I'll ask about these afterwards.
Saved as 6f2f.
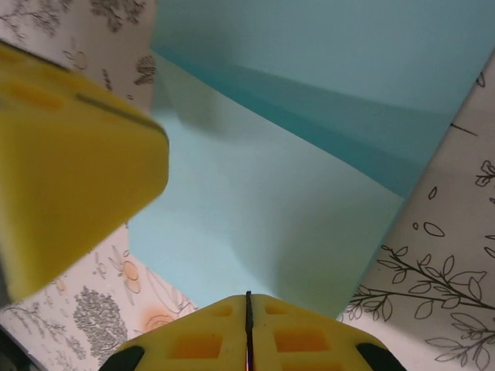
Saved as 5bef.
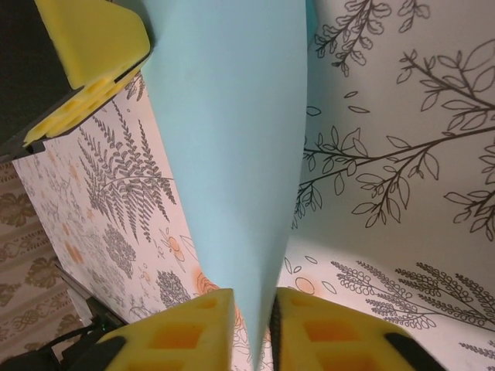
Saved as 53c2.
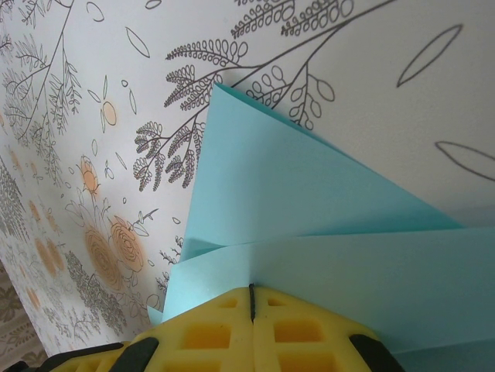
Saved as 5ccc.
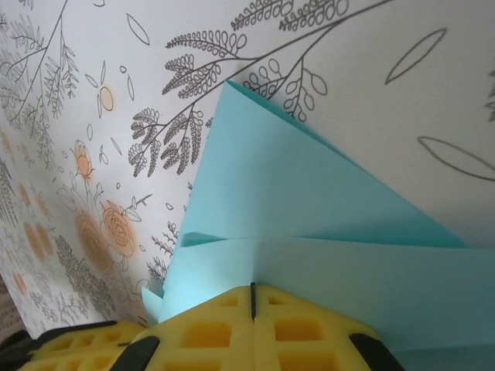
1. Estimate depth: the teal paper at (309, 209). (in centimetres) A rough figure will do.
7
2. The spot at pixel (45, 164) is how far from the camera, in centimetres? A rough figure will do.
19
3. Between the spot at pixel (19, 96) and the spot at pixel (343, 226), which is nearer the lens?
spot at pixel (343, 226)
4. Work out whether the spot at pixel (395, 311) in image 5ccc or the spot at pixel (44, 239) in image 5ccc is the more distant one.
spot at pixel (44, 239) in image 5ccc
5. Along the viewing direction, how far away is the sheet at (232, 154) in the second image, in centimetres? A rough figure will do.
11
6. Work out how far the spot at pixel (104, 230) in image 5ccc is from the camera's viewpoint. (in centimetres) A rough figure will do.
16
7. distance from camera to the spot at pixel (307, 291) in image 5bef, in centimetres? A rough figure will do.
12
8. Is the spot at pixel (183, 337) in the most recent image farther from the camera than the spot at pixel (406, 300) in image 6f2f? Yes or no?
no
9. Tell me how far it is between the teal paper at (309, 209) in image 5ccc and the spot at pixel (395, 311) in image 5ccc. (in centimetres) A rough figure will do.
3
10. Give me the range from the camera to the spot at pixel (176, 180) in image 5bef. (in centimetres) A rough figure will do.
15
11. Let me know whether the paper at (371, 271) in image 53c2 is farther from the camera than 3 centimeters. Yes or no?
yes
